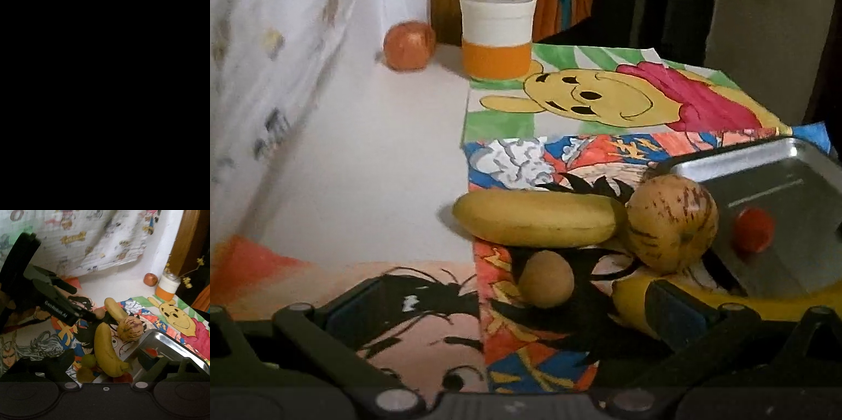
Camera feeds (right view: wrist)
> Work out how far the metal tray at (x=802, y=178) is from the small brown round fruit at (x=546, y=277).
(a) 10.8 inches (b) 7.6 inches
(a)
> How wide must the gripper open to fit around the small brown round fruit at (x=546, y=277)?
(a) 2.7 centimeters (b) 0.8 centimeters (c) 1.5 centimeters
(a)
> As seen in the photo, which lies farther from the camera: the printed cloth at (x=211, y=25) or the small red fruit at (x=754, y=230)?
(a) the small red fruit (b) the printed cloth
(a)
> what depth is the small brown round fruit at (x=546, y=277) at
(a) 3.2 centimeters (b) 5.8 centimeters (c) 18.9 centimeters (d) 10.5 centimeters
(c)
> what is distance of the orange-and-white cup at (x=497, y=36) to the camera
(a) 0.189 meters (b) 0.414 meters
(b)
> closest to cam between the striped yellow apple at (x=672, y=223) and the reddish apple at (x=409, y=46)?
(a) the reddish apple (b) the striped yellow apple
(b)
